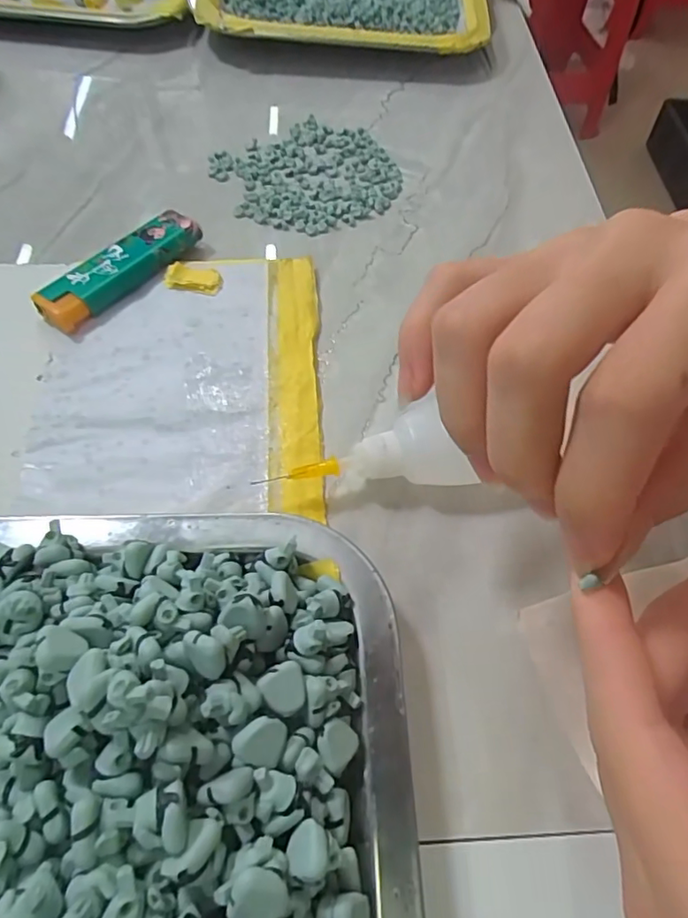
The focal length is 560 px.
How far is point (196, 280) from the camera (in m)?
0.25
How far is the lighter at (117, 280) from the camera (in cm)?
24.9
